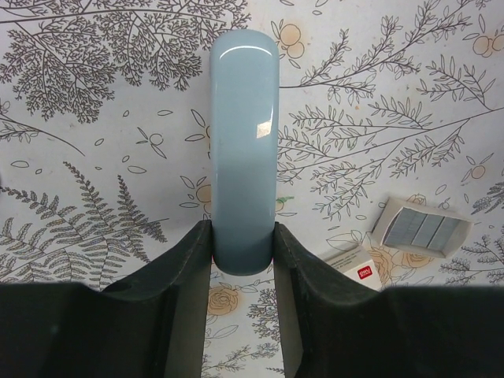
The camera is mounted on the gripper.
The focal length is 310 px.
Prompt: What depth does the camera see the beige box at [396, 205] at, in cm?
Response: 18.9

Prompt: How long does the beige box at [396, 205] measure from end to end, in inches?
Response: 2.3

